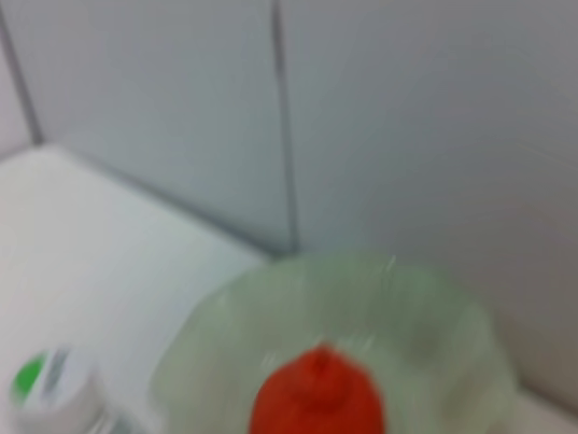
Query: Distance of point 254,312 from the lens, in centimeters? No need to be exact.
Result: 47 cm
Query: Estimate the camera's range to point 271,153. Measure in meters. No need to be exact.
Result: 0.53 m
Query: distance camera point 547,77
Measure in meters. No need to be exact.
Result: 0.34 m
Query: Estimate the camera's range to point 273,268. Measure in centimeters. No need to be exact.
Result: 49 cm
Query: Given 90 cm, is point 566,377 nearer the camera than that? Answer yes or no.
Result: yes
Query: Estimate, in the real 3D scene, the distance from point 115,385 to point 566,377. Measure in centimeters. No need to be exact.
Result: 31 cm
